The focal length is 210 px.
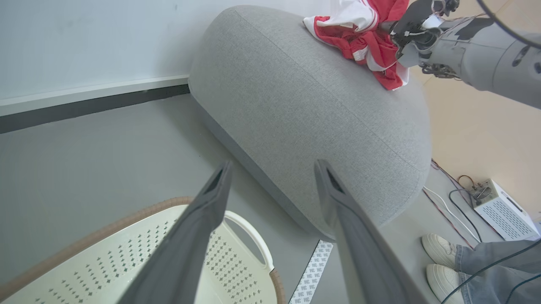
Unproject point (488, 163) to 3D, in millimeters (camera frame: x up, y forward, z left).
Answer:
(-18, 1176, -1321)

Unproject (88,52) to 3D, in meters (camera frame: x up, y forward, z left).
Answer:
(0.206, 0.373, 0.349)

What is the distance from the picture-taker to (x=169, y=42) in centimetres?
48.7

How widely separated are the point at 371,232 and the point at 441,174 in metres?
1.57

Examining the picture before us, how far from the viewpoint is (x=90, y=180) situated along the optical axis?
374mm

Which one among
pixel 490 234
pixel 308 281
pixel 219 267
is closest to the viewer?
pixel 219 267

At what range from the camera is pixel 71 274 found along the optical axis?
22.2 cm

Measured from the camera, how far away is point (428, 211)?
900 millimetres

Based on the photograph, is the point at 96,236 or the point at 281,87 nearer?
the point at 96,236

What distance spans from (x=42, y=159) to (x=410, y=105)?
75.0cm

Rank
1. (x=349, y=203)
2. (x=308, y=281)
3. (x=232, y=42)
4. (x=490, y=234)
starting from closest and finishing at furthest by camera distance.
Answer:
(x=349, y=203) → (x=232, y=42) → (x=308, y=281) → (x=490, y=234)

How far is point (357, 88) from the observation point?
386 millimetres

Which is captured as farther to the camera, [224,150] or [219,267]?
[224,150]

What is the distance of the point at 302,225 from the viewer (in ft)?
1.56

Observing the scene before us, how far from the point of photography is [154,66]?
50.1 cm

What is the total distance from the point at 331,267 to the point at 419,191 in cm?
28.6

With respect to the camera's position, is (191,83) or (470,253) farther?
(470,253)

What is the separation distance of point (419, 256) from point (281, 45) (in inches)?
31.18

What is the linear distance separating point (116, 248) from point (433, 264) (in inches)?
33.64

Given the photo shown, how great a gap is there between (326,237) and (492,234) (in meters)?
1.27

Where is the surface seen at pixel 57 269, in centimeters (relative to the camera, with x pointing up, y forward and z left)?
(-11.4, 19.9, 22.3)

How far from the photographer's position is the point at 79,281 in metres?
0.24

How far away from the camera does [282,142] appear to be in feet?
1.34
